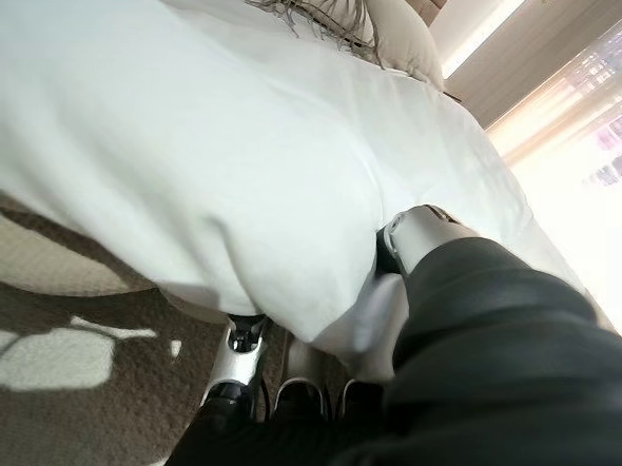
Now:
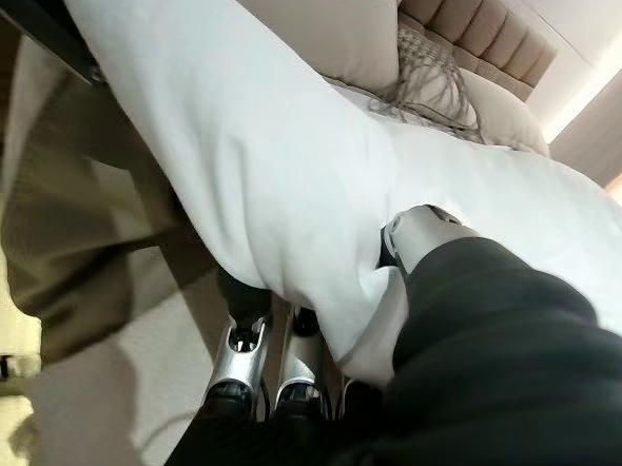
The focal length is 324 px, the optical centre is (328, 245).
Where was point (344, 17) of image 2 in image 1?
out of view
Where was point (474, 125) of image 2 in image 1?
[372, 42]
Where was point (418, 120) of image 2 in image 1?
[308, 25]
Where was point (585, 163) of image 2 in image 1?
[477, 99]
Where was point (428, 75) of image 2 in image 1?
out of view
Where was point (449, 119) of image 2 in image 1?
[344, 30]
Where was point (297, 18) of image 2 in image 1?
out of view
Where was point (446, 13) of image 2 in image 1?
out of view
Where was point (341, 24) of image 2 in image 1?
out of view
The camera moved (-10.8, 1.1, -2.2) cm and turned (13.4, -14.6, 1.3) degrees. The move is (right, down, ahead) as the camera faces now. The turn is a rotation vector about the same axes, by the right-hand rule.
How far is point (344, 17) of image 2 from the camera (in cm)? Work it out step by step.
Match in image 1: out of view, so can't triangulate
Depth by eye ≈ 93.6 cm
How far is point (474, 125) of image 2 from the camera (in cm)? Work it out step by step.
Match in image 1: (372, 42)
Lens distortion: small
Corrected for the turn = (372, 42) rotated by (-13.4, 14.6, -1.3) degrees = (448, 125)
Disparity in x = 448 − 474 = -26 px
Pixels from centre = 448 − 328 = 120 px
Depth = (focal length × move right − pixels from centre × move ahead) / disparity = (324 × (-10.8) − 120 × (-2.2)) / (-26) = (-3499.2 − (-264)) / (-26) = -3235.2 / (-26) = 124.4 cm
